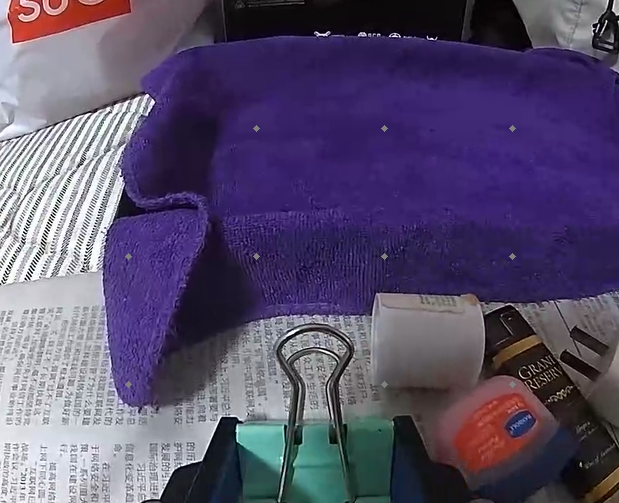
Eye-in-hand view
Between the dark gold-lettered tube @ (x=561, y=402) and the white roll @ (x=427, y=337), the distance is 0.053 m.
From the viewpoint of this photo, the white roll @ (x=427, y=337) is 0.115 m away.
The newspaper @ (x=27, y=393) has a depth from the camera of 0.126 m.
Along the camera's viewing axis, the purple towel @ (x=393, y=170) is 0.211 m out.
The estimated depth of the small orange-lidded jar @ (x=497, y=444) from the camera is 0.097 m.
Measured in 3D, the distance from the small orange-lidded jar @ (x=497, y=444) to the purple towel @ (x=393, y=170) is 0.146 m.
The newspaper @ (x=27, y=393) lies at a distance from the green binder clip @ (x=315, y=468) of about 0.109 m.
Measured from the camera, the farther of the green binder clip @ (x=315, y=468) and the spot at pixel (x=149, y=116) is the spot at pixel (x=149, y=116).
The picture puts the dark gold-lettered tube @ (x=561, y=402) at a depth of 0.114 m.
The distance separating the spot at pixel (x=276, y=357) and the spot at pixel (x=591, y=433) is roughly 0.105 m.
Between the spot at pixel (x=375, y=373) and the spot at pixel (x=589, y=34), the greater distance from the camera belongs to the spot at pixel (x=589, y=34).
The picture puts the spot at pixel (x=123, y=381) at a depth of 0.117 m.
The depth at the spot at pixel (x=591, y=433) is 0.105 m.
